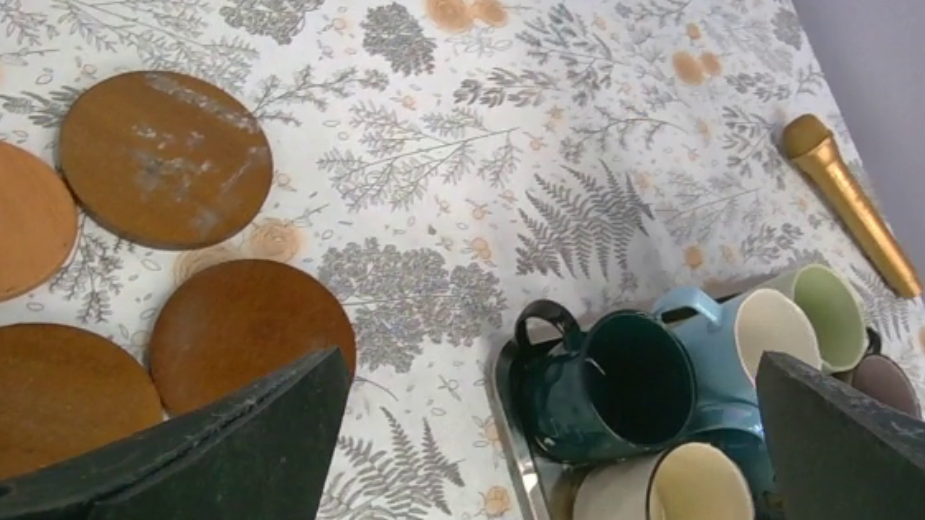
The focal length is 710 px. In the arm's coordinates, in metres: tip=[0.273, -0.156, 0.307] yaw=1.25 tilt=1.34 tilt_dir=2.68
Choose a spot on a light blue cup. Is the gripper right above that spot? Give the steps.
Light blue cup: pixel (746, 327)
Going straight down, the gripper lands at: (259, 506)
Gap right in the picture ≈ 0.269 m
Gap up in the picture ≈ 0.122 m
Picture right, in the arm's axes = (cos(yaw), sin(yaw)) = (cos(1.25), sin(1.25)) = (0.315, 0.949)
Picture up, in the arm's axes = (-sin(yaw), cos(yaw)) = (-0.949, 0.315)
Move = gap right × picture right + gap up × picture up = 0.269 × (0.315, 0.949) + 0.122 × (-0.949, 0.315) = (-0.031, 0.294) m
Goal = tip + move = (0.273, -0.156) + (-0.031, 0.294) = (0.242, 0.138) m
Distance to move = √((-0.031)² + 0.294²) = 0.296 m
Lined up (within 0.02 m)? 0.296 ≥ 0.02, so no
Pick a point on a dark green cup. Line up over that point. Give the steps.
Dark green cup: pixel (591, 420)
Going straight down, the gripper lands at: (259, 506)
Gap right in the picture ≈ 0.164 m
Gap up in the picture ≈ 0.054 m
Picture right, in the arm's axes = (cos(yaw), sin(yaw)) = (cos(1.25), sin(1.25)) = (0.315, 0.949)
Picture up, in the arm's axes = (-sin(yaw), cos(yaw)) = (-0.949, 0.315)
Move = gap right × picture right + gap up × picture up = 0.164 × (0.315, 0.949) + 0.054 × (-0.949, 0.315) = (0.000, 0.173) m
Goal = tip + move = (0.273, -0.156) + (0.000, 0.173) = (0.273, 0.017) m
Distance to move = √(0.000² + 0.173²) = 0.173 m
Lined up already (within 0.02 m)? 0.173 ≥ 0.02, so no
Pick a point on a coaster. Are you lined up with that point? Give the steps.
Coaster: pixel (162, 142)
Going straight down, the gripper lands at: (259, 506)
Gap right in the picture ≈ -0.089 m
Gap up in the picture ≈ 0.191 m
Picture right, in the arm's axes = (cos(yaw), sin(yaw)) = (cos(1.25), sin(1.25)) = (0.315, 0.949)
Picture up, in the arm's axes = (-sin(yaw), cos(yaw)) = (-0.949, 0.315)
Move = gap right × picture right + gap up × picture up = -0.089 × (0.315, 0.949) + 0.191 × (-0.949, 0.315) = (-0.209, -0.024) m
Goal = tip + move = (0.273, -0.156) + (-0.209, -0.024) = (0.064, -0.180) m
Distance to move = √((-0.209)² + (-0.024)²) = 0.210 m
Lined up (within 0.02 m)? 0.210 ≥ 0.02, so no
